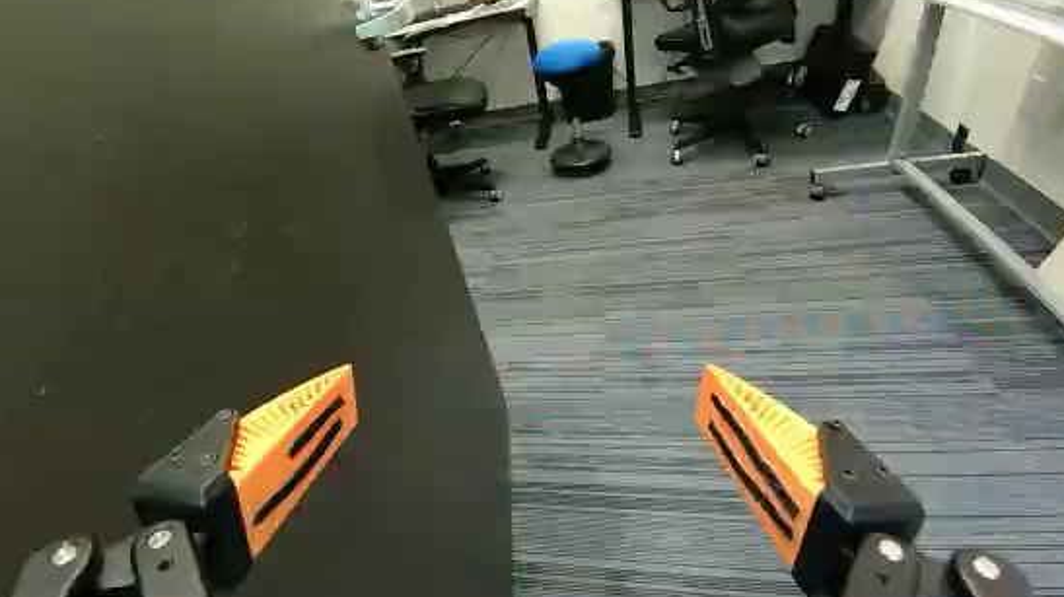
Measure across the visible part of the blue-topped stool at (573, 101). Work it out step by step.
Physical size ≈ 59.9 cm
Edges: (573, 39), (573, 175)
Size in the image = 175 − 39 = 136 px
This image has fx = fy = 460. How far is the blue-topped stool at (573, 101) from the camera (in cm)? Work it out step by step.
Distance from the camera = focal length × physical size / size in the image = 460 × 59.9 / 136 = 202.6 cm
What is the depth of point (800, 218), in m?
1.68
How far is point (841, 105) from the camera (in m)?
2.20
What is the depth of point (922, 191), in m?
1.52
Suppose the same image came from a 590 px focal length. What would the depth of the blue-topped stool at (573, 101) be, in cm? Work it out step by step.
Distance from the camera = focal length × physical size / size in the image = 590 × 59.9 / 136 = 259.9 cm
